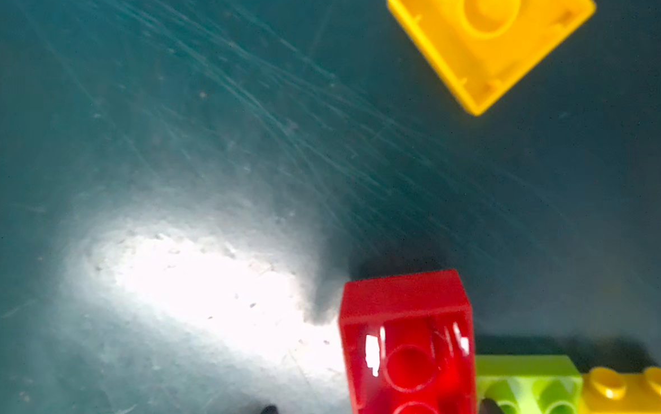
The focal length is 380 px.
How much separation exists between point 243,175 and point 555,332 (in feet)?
0.335

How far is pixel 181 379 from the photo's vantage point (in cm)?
12.8

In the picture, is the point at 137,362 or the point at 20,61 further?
the point at 137,362

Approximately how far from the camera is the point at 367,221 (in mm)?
107

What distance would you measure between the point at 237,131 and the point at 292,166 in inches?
0.67

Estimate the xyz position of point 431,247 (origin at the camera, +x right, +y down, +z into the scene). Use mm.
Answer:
(30, 11, 106)

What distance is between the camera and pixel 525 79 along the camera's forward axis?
0.092 meters

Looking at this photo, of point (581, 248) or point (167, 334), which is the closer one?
point (581, 248)

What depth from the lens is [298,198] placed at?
0.352ft

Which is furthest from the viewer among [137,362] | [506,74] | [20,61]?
[137,362]

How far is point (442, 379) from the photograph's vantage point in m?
0.097

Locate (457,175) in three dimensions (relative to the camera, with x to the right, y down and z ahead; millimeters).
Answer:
(35, -8, 100)

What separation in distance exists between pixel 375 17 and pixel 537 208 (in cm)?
6.4

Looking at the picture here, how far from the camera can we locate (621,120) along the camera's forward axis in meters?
0.091

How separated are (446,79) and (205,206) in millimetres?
72

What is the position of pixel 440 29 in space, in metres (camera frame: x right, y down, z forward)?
(0.025, -0.037, 0.083)

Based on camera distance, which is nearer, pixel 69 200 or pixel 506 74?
pixel 506 74

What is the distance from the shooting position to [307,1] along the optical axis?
0.094m

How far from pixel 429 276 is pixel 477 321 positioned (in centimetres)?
2.3

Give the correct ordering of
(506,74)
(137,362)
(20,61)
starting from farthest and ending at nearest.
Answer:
1. (137,362)
2. (20,61)
3. (506,74)

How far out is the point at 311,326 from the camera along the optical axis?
11.8 cm

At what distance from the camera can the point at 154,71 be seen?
103 mm

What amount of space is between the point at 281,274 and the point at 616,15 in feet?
0.354
